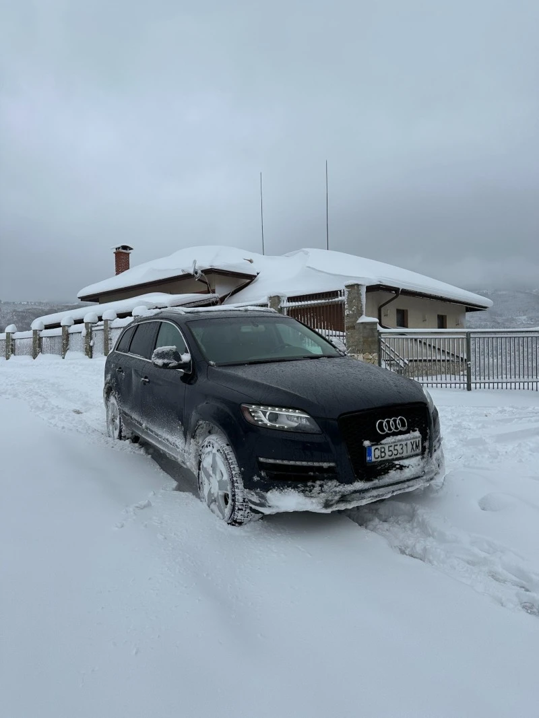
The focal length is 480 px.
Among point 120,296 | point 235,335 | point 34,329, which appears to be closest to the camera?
point 235,335

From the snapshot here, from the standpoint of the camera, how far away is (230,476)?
3.35m

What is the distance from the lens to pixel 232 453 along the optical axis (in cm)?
336

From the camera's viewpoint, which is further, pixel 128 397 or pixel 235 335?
pixel 128 397

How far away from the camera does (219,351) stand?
168 inches

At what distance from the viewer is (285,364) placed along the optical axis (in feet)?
13.1

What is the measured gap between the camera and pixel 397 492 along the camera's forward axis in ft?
11.1

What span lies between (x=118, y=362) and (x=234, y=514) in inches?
131

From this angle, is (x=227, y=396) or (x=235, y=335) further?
(x=235, y=335)

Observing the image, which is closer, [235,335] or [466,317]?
[235,335]

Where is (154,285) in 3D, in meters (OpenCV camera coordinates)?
(-6.37, -4.09, 26.61)

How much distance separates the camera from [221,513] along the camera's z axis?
349cm

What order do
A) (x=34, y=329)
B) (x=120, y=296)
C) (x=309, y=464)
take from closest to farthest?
(x=309, y=464) → (x=34, y=329) → (x=120, y=296)

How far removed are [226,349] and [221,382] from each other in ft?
2.18

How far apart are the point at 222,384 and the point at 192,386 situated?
436 mm

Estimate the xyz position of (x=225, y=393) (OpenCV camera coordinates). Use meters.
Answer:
(-0.33, 0.26, 3.54)

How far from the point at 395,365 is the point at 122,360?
803cm

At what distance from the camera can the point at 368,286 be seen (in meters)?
18.9

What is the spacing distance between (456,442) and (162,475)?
362 cm

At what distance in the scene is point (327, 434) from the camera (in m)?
3.14

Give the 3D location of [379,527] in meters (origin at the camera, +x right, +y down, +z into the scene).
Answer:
(0.78, 1.19, 3.39)

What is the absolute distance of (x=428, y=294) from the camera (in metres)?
21.6

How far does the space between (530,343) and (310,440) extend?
10.1 metres
